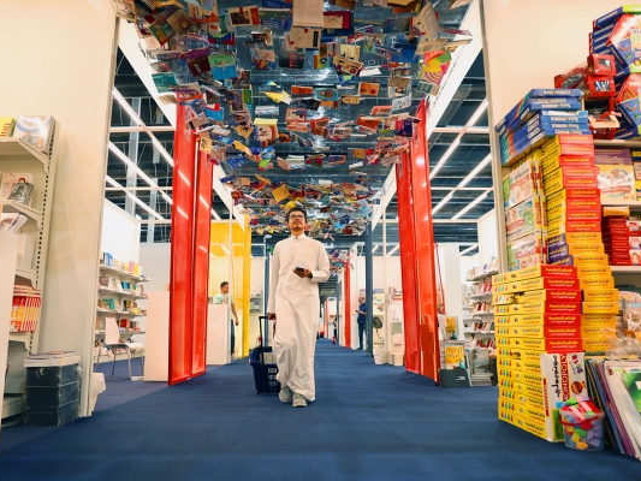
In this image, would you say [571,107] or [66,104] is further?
[66,104]

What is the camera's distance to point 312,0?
370cm

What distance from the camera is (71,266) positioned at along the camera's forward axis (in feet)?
11.3

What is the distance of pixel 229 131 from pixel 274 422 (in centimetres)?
412

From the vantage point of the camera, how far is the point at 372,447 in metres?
2.40

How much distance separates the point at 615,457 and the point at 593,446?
0.44ft

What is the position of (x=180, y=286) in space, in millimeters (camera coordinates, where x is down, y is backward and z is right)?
(525, -5400, -1581)

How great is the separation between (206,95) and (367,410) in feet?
12.0

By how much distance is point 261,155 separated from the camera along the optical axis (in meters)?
7.25

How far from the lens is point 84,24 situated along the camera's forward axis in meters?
3.84

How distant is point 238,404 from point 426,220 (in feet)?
10.2

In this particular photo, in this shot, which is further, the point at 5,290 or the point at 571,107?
the point at 571,107

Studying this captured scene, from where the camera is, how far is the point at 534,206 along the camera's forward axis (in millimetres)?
3021

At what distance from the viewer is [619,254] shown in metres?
2.96

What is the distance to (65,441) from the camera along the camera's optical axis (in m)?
2.52

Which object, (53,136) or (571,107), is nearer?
(571,107)

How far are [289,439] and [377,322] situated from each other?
914 cm

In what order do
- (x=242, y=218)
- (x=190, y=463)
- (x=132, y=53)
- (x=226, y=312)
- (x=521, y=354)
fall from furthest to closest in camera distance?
(x=242, y=218) > (x=226, y=312) > (x=132, y=53) > (x=521, y=354) > (x=190, y=463)

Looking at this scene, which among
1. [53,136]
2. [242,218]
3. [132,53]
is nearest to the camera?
[53,136]

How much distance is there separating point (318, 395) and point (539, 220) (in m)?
2.58

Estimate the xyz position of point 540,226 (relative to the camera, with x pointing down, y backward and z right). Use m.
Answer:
(-0.09, -2.99, 1.36)

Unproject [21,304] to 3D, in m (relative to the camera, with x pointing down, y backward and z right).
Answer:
(0.43, -3.14, -1.98)

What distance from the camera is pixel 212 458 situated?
217 cm
